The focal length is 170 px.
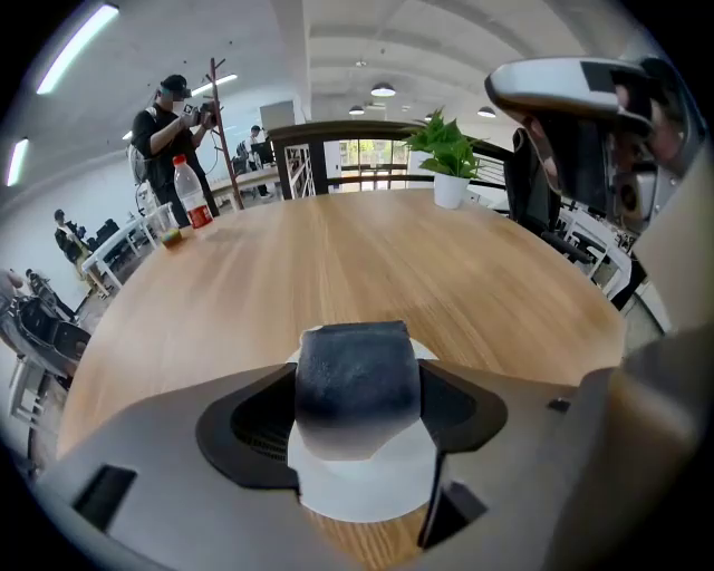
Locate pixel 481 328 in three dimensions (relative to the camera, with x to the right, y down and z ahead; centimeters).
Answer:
(14.5, 5.3, 16.3)

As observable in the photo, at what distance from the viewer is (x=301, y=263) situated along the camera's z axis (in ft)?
0.847

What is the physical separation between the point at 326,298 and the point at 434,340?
0.431 feet

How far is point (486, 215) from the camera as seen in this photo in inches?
16.54

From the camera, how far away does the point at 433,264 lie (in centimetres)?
24.8

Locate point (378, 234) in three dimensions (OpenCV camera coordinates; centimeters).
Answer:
(4.6, -9.4, 32.0)

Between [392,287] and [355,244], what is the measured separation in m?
0.117

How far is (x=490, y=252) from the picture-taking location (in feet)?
0.901

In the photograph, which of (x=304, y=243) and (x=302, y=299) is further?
(x=304, y=243)

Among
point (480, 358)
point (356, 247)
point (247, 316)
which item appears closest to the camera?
point (480, 358)

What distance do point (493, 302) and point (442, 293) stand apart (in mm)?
76

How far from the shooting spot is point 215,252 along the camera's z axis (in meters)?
0.303

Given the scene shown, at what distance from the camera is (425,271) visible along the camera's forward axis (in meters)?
0.237

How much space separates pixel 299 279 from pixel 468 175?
500 mm

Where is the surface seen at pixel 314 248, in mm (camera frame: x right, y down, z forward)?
(-73, -61, 291)

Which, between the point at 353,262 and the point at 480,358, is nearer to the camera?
the point at 480,358

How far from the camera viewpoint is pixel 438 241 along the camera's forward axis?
301mm

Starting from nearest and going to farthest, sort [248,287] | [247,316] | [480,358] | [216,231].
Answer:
[480,358], [247,316], [248,287], [216,231]

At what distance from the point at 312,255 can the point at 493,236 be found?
0.402 m

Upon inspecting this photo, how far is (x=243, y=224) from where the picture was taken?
0.403 metres

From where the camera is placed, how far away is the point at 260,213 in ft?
1.504

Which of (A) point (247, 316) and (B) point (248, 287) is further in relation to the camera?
(B) point (248, 287)

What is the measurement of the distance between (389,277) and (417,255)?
75 millimetres
